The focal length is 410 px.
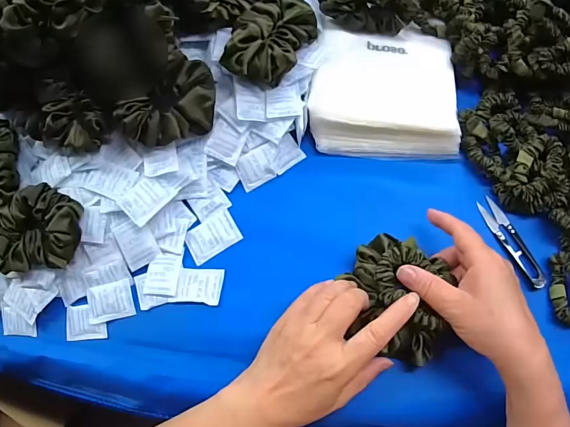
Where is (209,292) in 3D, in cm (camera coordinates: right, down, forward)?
(-6.6, 6.6, 34.5)

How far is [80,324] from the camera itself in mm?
342

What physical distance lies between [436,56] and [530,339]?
0.313m

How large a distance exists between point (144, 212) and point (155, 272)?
0.054m

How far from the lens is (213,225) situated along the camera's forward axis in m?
0.369

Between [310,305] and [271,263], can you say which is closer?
[310,305]

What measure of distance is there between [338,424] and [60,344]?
0.279 metres

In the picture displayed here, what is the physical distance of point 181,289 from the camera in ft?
1.131

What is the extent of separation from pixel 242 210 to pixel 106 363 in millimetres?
193

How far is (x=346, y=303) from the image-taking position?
283 millimetres

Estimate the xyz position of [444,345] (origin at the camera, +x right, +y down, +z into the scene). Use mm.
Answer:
(133, 111, 314)

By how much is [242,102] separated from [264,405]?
0.846 feet

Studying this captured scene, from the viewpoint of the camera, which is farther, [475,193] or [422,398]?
[475,193]

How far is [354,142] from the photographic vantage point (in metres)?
0.384

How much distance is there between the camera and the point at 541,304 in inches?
12.88

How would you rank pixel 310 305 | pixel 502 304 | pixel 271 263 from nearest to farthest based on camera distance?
pixel 502 304, pixel 310 305, pixel 271 263

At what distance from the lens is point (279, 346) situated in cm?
28.5

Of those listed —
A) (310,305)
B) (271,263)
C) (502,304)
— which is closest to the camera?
(502,304)

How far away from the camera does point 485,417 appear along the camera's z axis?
32.8cm

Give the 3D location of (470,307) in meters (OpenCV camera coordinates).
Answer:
(0.128, 0.065, 0.257)

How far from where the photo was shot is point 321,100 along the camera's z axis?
1.260ft

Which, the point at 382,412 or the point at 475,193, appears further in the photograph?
the point at 475,193

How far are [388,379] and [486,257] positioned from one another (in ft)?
0.437
